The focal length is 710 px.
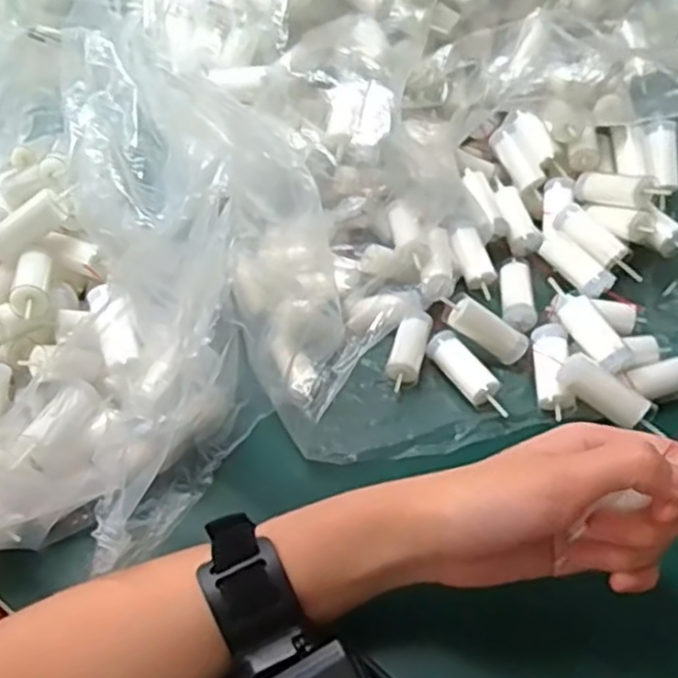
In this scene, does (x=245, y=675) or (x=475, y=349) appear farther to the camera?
(x=475, y=349)

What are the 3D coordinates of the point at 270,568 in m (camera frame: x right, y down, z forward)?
(-0.030, 0.099, 0.298)

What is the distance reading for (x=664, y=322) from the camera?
0.498 m

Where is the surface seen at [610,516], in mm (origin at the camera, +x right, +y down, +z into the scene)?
(109, 73, 300)

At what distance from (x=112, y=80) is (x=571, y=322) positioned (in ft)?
1.006

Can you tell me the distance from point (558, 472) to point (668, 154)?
337 mm

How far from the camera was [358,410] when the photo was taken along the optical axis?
43.9 centimetres

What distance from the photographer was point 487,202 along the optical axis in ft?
1.729

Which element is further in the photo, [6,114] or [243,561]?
[6,114]

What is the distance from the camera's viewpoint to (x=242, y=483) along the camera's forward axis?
40.5 cm

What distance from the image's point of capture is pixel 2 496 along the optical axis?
328 millimetres

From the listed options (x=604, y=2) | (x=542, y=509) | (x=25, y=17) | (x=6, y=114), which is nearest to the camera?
(x=542, y=509)

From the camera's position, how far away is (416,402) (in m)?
0.447

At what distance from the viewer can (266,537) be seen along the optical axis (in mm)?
307

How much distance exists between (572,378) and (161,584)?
0.254 meters

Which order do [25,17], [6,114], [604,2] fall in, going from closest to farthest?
1. [25,17]
2. [6,114]
3. [604,2]

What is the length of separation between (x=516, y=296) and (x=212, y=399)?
0.212 meters

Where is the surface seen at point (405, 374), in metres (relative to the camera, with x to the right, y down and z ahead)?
(0.039, 0.023, 0.445)

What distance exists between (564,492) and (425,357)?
0.184 meters

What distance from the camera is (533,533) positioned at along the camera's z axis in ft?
0.953

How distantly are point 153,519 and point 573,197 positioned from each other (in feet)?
1.202

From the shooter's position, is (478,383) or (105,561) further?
(478,383)

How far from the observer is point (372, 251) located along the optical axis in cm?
48.1
